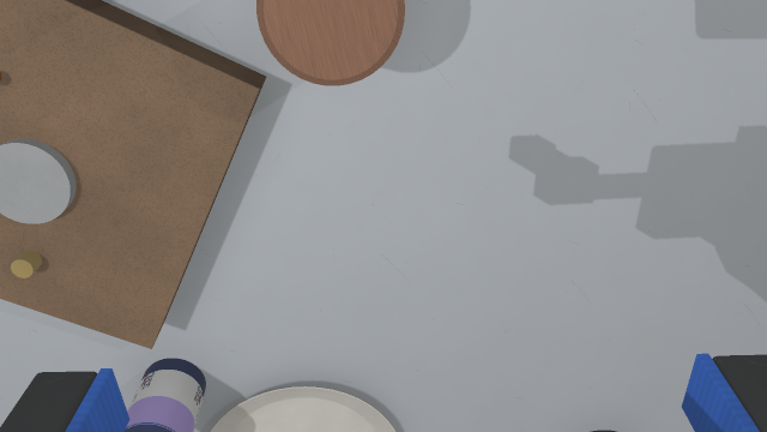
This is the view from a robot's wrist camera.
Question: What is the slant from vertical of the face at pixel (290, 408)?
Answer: approx. 90 degrees

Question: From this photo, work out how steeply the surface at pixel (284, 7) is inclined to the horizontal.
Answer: approx. 0 degrees

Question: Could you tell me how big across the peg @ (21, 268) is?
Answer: approx. 0.5 in

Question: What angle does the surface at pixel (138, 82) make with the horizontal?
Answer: approx. 0 degrees

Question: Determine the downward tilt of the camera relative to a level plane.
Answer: approx. 66 degrees

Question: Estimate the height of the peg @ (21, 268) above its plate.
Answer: approx. 0.5 in

